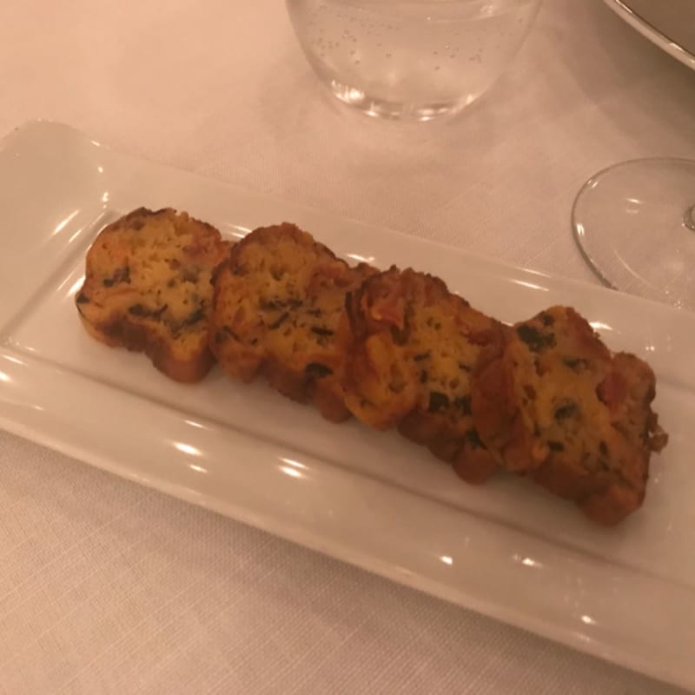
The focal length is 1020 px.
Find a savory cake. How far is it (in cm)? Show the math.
Location: (568, 413)
Endpoints: (502, 333), (641, 503)
Span in the image = √((641 − 502)² + (503 − 333)²) = 220 px
Real span ≈ 6.3 cm
Distance = focal length × real span / span in the image = 1020 × 6.3 / 220 = 29.2 cm
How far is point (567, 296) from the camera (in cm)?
33.7
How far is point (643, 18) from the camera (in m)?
0.387
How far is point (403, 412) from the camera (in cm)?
29.4
